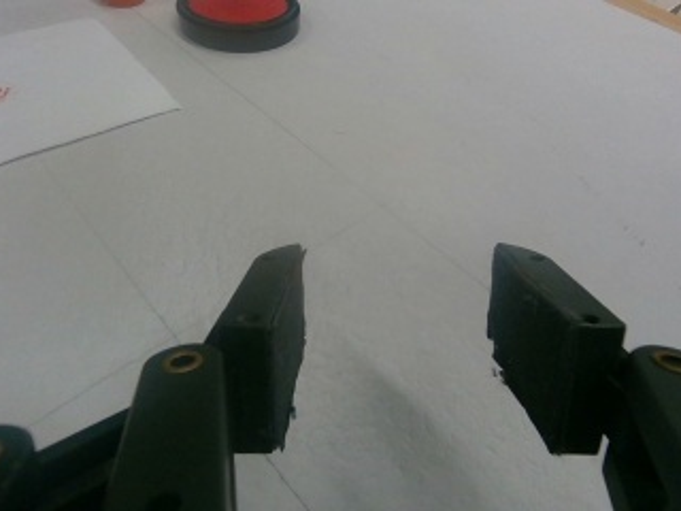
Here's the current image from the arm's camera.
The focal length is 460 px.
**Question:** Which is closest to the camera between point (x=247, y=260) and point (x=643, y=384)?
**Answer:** point (x=643, y=384)

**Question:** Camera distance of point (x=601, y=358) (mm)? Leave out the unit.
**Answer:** 68

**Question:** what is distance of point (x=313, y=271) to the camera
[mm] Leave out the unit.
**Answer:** 163

